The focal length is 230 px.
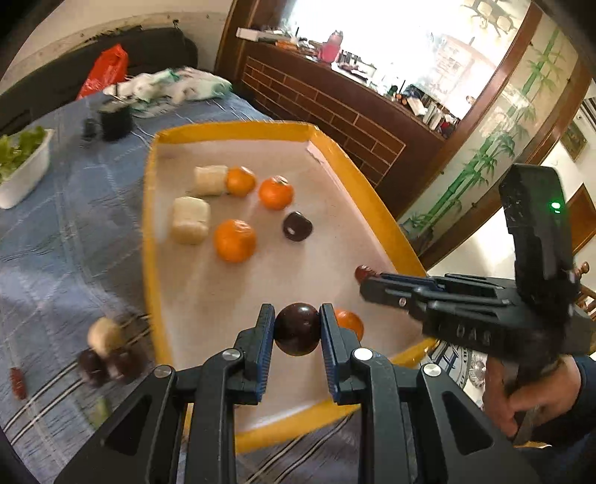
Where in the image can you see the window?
(392, 41)

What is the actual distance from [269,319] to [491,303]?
0.123 m

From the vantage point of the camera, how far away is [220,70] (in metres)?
1.116

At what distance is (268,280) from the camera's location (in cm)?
19.8

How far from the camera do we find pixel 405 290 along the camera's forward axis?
0.144m

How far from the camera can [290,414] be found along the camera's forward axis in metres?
0.140

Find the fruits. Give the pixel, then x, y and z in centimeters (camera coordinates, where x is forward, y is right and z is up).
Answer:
(128, 364), at (11.2, -11.7, -7.9)

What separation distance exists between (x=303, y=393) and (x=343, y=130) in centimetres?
88.2

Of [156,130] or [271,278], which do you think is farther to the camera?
[156,130]

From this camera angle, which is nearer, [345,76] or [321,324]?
[321,324]

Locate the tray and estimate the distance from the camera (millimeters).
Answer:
[148,231], 148 millimeters

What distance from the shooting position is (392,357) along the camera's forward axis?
7.36 inches

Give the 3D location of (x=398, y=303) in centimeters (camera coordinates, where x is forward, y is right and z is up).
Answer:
(14.1, 6.8, -3.6)

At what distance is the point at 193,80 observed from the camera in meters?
0.332

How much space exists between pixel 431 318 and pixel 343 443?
5.21 inches

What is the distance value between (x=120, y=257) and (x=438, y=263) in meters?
1.128

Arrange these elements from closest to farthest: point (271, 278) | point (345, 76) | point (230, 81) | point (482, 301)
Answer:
1. point (482, 301)
2. point (271, 278)
3. point (345, 76)
4. point (230, 81)

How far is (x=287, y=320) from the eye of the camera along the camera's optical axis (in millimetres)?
110

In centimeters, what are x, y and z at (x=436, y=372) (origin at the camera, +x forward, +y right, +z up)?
(6.2, 5.0, -4.4)

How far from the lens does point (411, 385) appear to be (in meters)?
0.064
